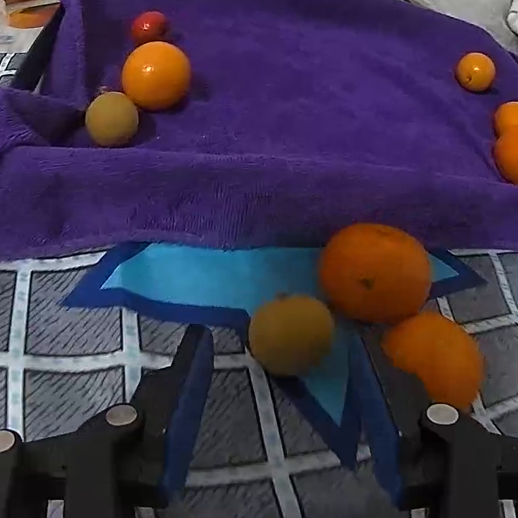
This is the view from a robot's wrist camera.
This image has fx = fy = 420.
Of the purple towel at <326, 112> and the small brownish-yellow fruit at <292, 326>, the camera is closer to the small brownish-yellow fruit.
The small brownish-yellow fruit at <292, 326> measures 27 mm across.
